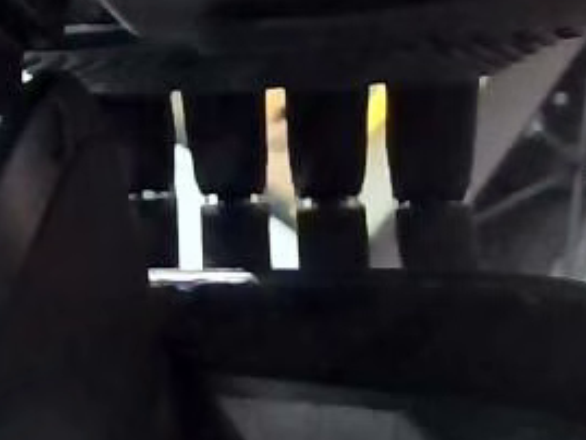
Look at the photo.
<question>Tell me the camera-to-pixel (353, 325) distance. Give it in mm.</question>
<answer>Roughly 95 mm.</answer>
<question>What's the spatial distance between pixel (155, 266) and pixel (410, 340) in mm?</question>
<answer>Roughly 44 mm.</answer>
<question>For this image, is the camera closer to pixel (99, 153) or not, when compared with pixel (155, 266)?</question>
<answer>Yes.</answer>
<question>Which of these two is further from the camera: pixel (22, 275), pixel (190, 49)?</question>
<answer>Pixel (190, 49).</answer>
